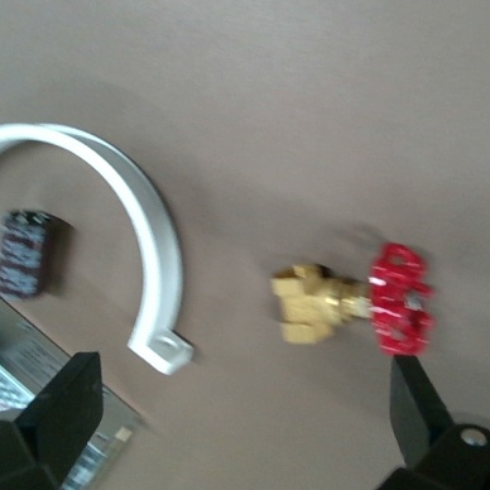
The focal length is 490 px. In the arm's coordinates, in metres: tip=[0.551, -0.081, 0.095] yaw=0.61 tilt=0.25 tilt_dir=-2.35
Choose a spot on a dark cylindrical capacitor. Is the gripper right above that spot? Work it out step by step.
Dark cylindrical capacitor: at (29, 231)
Spot straight below the gripper: (294, 301)
Gap right in the image ≈ -0.152 m
Gap up in the image ≈ 0.030 m
Image right, in the arm's axes = (cos(yaw), sin(yaw)) = (cos(0.61), sin(0.61)) = (0.820, 0.573)
Image up, in the arm's axes = (-sin(yaw), cos(yaw)) = (-0.573, 0.820)
Move = gap right × image right + gap up × image up = -0.152 × (0.820, 0.573) + 0.030 × (-0.573, 0.820) = (-0.142, -0.062) m
Target = tip + move = (0.551, -0.081) + (-0.142, -0.062) = (0.409, -0.143) m
Length of the move = √((-0.142)² + (-0.062)²) = 0.155 m
Lined up (within 0.02 m)? 0.155 ≥ 0.02, so no
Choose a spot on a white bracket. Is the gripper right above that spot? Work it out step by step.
White bracket: at (153, 341)
Spot straight below the gripper: (294, 301)
Gap right in the image ≈ -0.080 m
Gap up in the image ≈ -0.029 m
Image right, in the arm's axes = (cos(yaw), sin(yaw)) = (cos(0.61), sin(0.61)) = (0.820, 0.573)
Image up, in the arm's axes = (-sin(yaw), cos(yaw)) = (-0.573, 0.820)
Move = gap right × image right + gap up × image up = -0.080 × (0.820, 0.573) + (-0.029) × (-0.573, 0.820) = (-0.049, -0.070) m
Target = tip + move = (0.551, -0.081) + (-0.049, -0.070) = (0.502, -0.151) m
Length of the move = √((-0.049)² + (-0.070)²) = 0.085 m
Lined up (within 0.02 m)? 0.085 ≥ 0.02, so no
